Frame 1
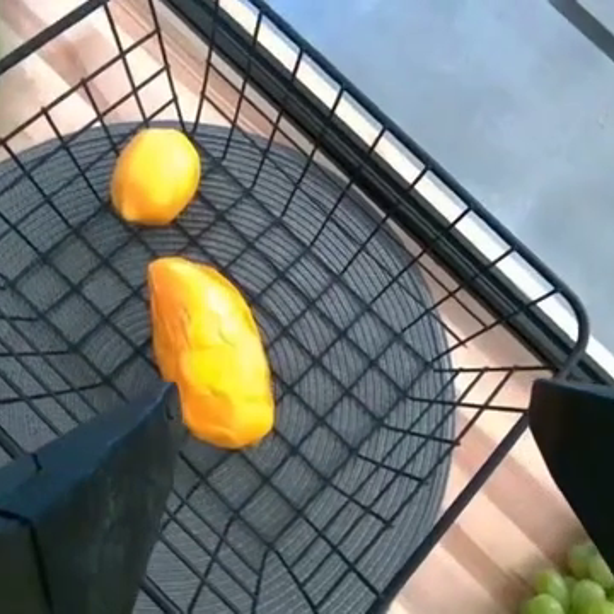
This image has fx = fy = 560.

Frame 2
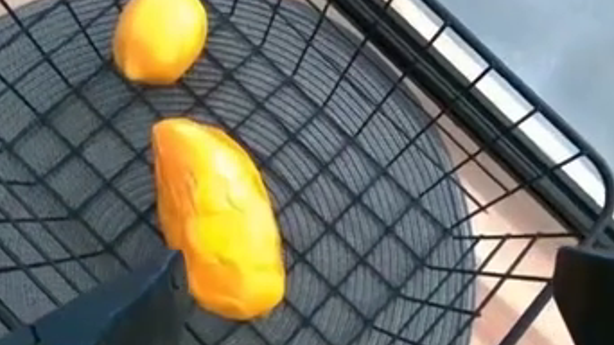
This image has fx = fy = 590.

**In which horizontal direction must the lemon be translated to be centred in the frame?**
right

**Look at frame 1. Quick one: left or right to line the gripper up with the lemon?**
left

